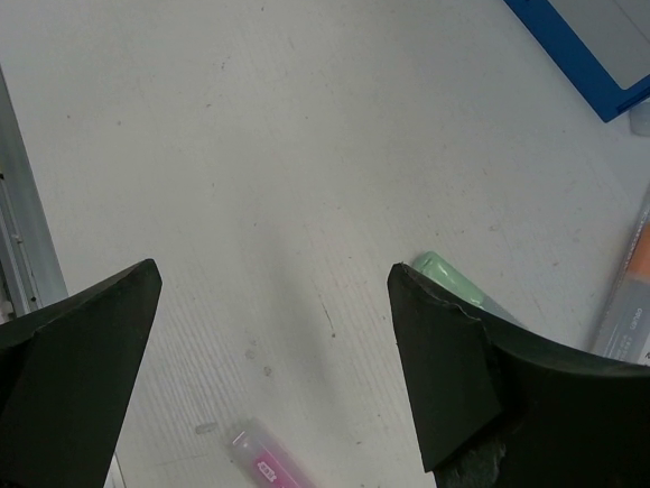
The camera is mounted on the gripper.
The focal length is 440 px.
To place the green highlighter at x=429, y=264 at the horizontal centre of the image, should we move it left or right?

left

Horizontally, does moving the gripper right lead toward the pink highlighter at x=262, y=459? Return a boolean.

False

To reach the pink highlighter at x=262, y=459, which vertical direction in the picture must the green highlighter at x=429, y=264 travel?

down

